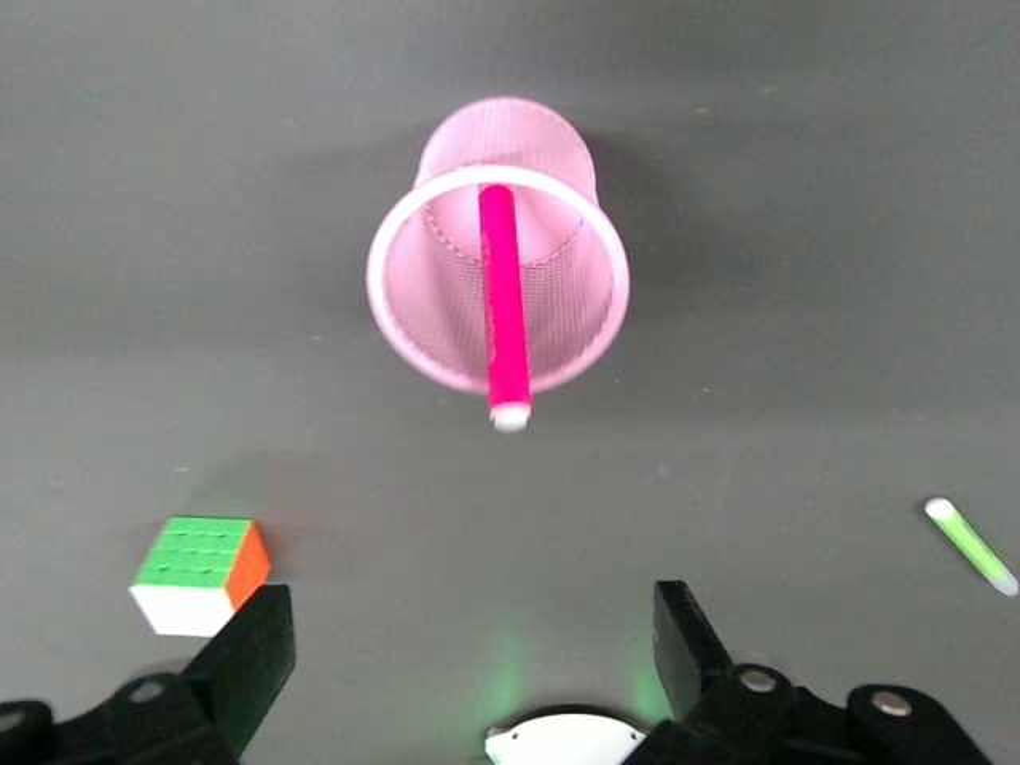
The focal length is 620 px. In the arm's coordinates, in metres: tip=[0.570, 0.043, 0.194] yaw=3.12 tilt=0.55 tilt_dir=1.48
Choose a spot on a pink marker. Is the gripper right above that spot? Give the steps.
Pink marker: at (501, 262)
Where the gripper would land: (494, 430)
Error right in the picture ≈ 0.002 m
Error up in the picture ≈ 0.048 m
Picture right, in the arm's axes = (cos(yaw), sin(yaw)) = (cos(3.12), sin(3.12)) = (-1.000, 0.022)
Picture up, in the arm's axes = (-sin(yaw), cos(yaw)) = (-0.022, -1.000)
Move = error right × picture right + error up × picture up = 0.002 × (-1.000, 0.022) + 0.048 × (-0.022, -1.000) = (-0.003, -0.048) m
New position = tip + move = (0.570, 0.043) + (-0.003, -0.048) = (0.567, -0.005) m
Distance to move = √((-0.003)² + (-0.048)²) = 0.048 m
Lined up (within 0.02 m)? 0.048 ≥ 0.02, so no
